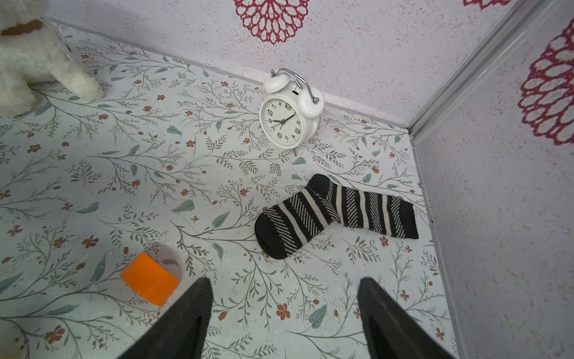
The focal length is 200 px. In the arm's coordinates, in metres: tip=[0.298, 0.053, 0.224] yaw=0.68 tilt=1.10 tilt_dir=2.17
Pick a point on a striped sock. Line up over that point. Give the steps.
Striped sock: pixel (335, 214)
Spot straight below the gripper: (258, 317)
Error right in the image ≈ 0.119 m
Error up in the image ≈ 0.141 m
Image right, in the arm's axes = (cos(yaw), sin(yaw)) = (cos(0.68), sin(0.68)) = (0.778, 0.629)
Image up, in the arm's axes = (-sin(yaw), cos(yaw)) = (-0.629, 0.778)
Move = error right * image right + error up * image up = 0.119 * (0.778, 0.629) + 0.141 * (-0.629, 0.778) = (0.004, 0.185) m
New position = tip + move = (0.298, 0.053) + (0.004, 0.185) = (0.302, 0.238) m
Length of the move = sqrt(0.004^2 + 0.185^2) = 0.185 m
Lined up before the move (within 0.02 m)? 0.185 >= 0.02, so no
